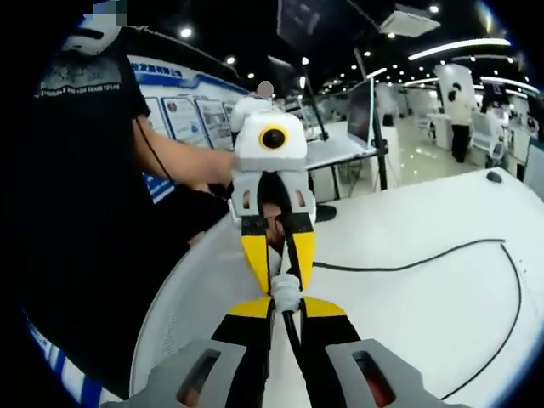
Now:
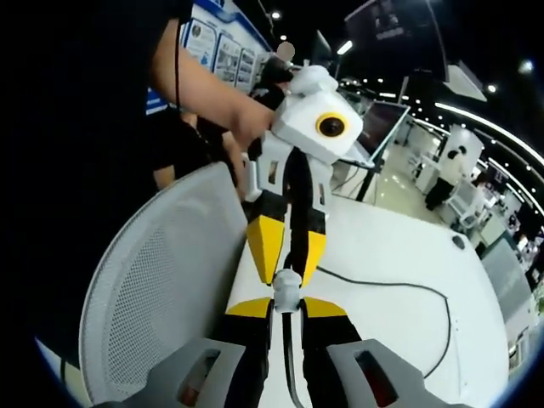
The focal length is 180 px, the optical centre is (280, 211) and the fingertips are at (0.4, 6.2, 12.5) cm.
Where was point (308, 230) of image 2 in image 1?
[292, 234]
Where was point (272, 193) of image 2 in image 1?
[249, 216]
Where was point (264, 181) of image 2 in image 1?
[240, 209]
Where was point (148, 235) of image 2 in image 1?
[183, 291]
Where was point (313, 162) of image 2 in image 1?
[284, 175]
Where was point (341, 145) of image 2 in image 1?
[294, 149]
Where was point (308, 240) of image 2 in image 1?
[295, 242]
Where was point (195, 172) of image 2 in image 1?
[212, 227]
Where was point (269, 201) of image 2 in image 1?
[247, 223]
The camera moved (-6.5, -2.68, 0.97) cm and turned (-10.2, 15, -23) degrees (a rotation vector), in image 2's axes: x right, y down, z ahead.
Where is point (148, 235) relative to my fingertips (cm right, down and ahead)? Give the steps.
Match in image 1: (183, 291)
Lens distortion: significant, but it mostly cancels in the depth
With the camera's turn undone = (183, 291) rotated by (10.2, -15, 23) degrees = (95, 208)
Shift in x = 95 - 148 = -53 px
Pixels from centre = 95 - 280 = -185 px
Depth = (focal length * move right - pixels from centre * move ahead) / shift = (180 * (-6.5) - (-185) * 0.97) / (-53) = (-1170 - (-179.45)) / (-53) = -990.55 / (-53) = 18.7 cm
Right of the camera ≈ -17.1 cm
Down from the camera ≈ 3.1 cm
From the fingertips = (right, down, depth) - fingertips = (-17.1, 3.1, 18.7) - (0.4, 6.2, 12.5) = (-17.5, -3.1, 6.2) cm
Between the fingers? no
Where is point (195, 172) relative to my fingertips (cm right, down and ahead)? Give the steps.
Match in image 1: (212, 227)
Lens distortion: too large to triangulate
Estimated depth ≈ 28.0 cm
Right of the camera ≈ -14.6 cm
Down from the camera ≈ -6.6 cm
From the fingertips = (right, down, depth) - fingertips = (-14.6, -6.6, 28.0) - (0.4, 6.2, 12.5) = (-15.0, -12.8, 15.5) cm
Between the fingers? no
